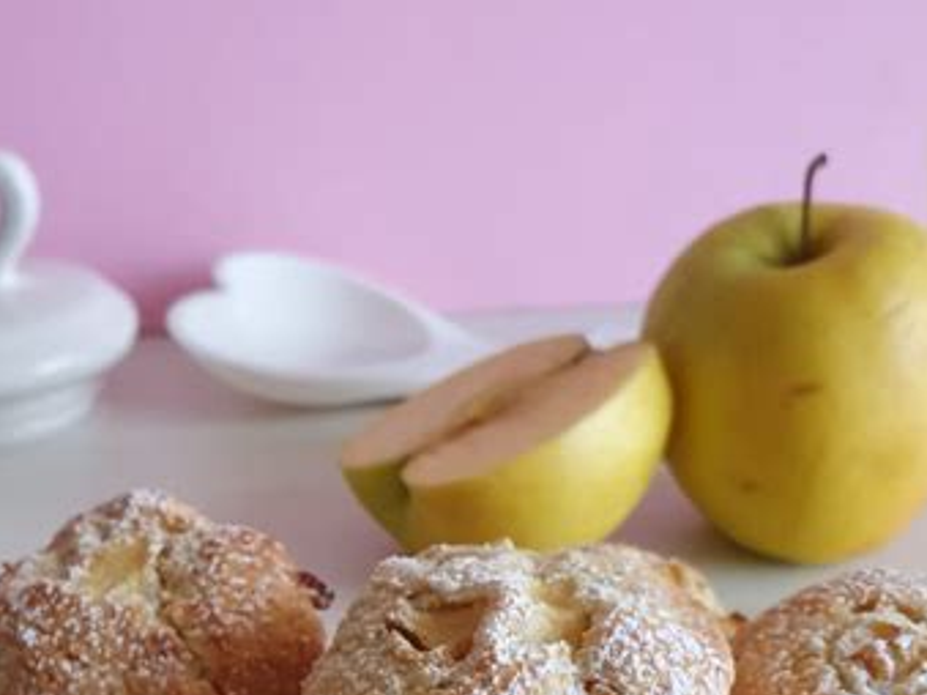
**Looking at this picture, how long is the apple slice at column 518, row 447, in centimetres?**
7.4 centimetres

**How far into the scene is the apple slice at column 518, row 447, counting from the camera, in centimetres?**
56.4 centimetres

